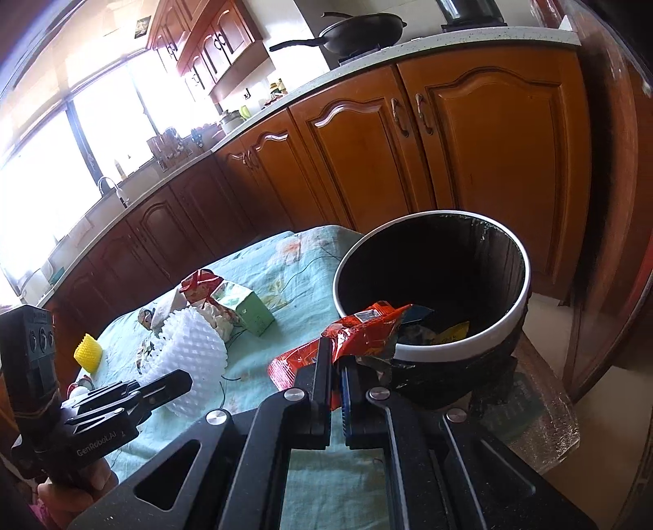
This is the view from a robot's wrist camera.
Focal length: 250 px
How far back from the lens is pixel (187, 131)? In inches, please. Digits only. 55.0
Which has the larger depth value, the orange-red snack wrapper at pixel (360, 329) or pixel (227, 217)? pixel (227, 217)
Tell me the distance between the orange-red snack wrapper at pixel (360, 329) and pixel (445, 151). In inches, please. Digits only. 22.6
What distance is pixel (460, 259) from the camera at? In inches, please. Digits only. 11.2
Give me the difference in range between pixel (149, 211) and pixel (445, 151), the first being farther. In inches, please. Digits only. 23.0
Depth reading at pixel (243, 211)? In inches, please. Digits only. 57.9
